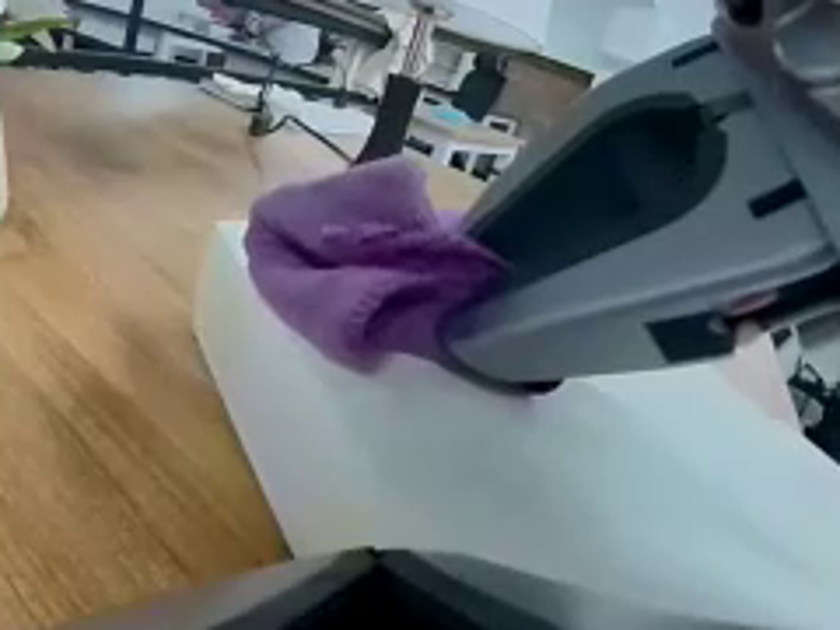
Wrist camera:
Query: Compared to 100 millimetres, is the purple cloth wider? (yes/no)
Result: No.
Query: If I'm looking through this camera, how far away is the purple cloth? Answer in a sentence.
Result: The depth is 144 millimetres.
